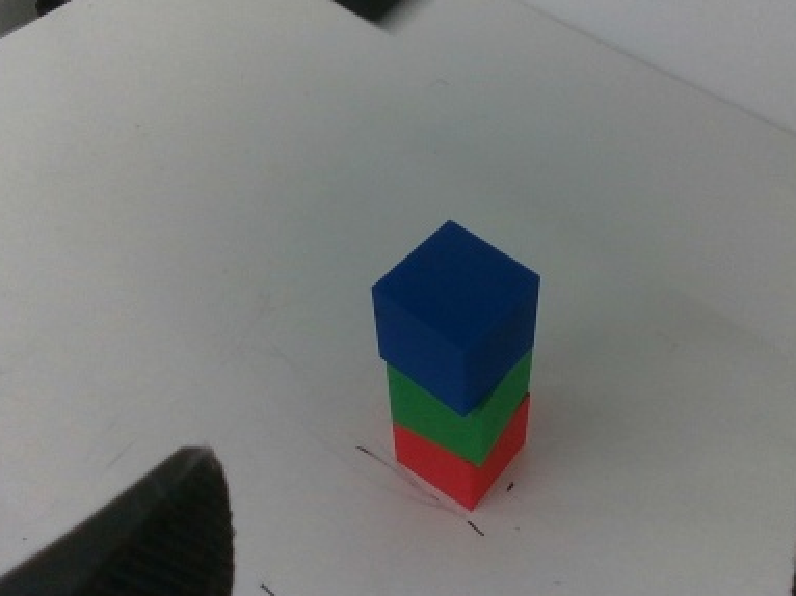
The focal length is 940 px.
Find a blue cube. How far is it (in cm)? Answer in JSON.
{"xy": [458, 293], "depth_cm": 38.2}
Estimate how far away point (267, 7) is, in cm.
75.3
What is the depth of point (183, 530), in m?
0.100
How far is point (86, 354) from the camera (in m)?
0.535
